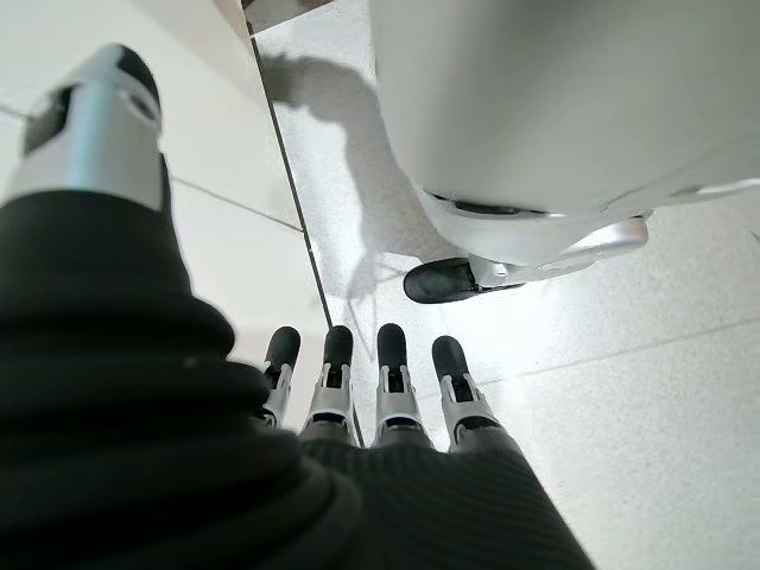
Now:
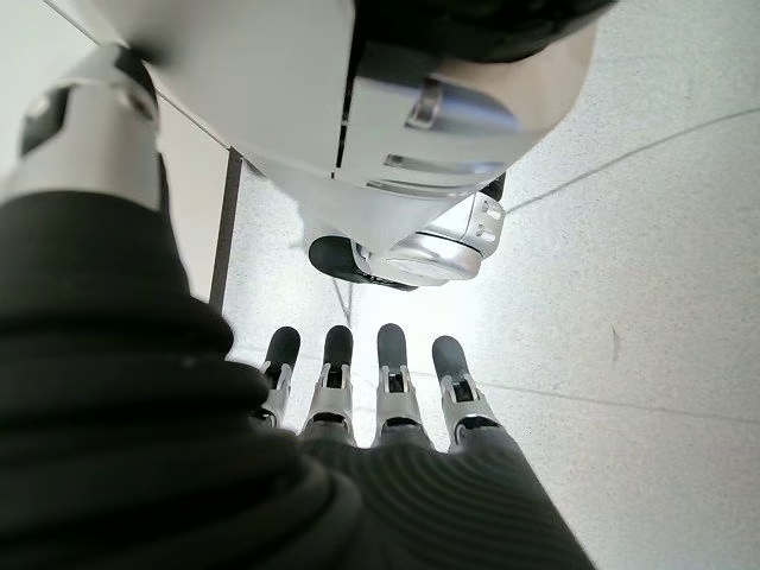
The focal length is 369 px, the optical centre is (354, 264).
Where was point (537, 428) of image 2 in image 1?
[723, 368]
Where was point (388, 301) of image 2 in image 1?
[504, 303]
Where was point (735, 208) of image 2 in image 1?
out of view
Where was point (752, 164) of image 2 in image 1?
out of view
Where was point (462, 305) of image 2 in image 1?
[582, 277]
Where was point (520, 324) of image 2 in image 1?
[653, 271]
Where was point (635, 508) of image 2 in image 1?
out of view
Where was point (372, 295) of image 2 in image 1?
[485, 304]
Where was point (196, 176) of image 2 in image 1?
[294, 266]
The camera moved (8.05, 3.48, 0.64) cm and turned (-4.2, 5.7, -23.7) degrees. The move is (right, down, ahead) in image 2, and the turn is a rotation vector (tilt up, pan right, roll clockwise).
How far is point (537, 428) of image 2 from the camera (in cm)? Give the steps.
In image 1: (723, 368)
Lens distortion: too large to triangulate
Estimated depth: about 56.5 cm
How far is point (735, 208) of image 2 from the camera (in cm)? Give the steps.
In image 1: out of view, so can't triangulate
Estimated depth: about 57.5 cm
